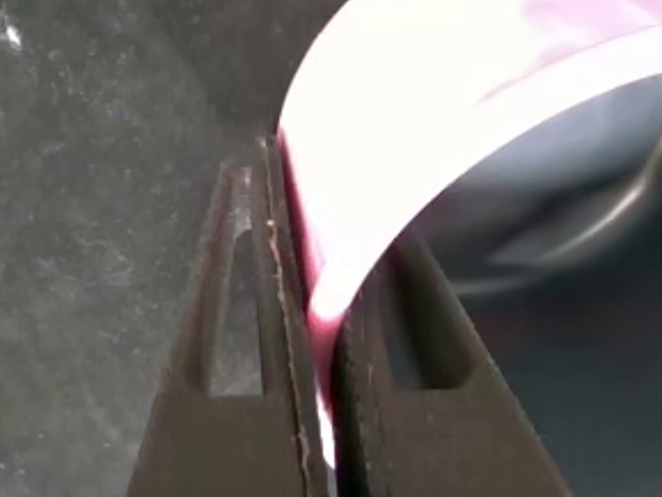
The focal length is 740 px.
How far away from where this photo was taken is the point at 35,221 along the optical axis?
0.421 feet

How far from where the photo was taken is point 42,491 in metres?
0.168

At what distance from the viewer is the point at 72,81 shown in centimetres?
11.5

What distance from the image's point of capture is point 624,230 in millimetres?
127

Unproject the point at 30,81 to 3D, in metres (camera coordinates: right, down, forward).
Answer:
(-0.049, -0.027, 0.114)

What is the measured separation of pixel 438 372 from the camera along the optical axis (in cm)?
7.1

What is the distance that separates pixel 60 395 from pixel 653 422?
4.33 inches

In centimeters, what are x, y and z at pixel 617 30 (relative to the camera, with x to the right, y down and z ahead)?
(2.4, -1.8, 6.4)

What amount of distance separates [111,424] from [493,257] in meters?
0.089

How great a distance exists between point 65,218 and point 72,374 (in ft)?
0.125

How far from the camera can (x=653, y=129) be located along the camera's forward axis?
121 millimetres

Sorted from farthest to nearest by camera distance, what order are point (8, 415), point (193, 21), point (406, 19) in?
point (8, 415)
point (193, 21)
point (406, 19)

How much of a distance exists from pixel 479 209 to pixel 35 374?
9.4cm

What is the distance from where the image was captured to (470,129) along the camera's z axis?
64 mm

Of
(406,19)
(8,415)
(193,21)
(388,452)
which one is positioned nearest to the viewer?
(388,452)

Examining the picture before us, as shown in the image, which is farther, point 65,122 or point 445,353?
point 65,122

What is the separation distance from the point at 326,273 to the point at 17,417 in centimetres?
11.3

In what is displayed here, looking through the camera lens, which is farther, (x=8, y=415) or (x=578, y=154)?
(x=8, y=415)

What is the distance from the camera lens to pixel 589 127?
11.8 cm

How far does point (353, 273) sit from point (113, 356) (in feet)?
0.311

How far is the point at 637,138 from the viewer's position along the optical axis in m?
0.121

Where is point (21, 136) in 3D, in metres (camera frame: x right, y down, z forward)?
(-0.052, -0.019, 0.119)
